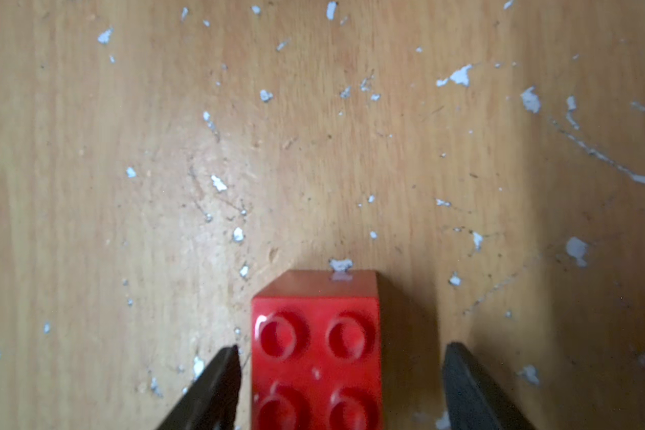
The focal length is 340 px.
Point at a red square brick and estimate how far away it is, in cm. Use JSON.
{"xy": [316, 370], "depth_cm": 8.0}
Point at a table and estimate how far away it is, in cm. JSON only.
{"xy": [154, 130], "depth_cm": 13.2}
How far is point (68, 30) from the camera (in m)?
0.140
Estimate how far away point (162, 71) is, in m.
0.134
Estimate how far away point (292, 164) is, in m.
0.125
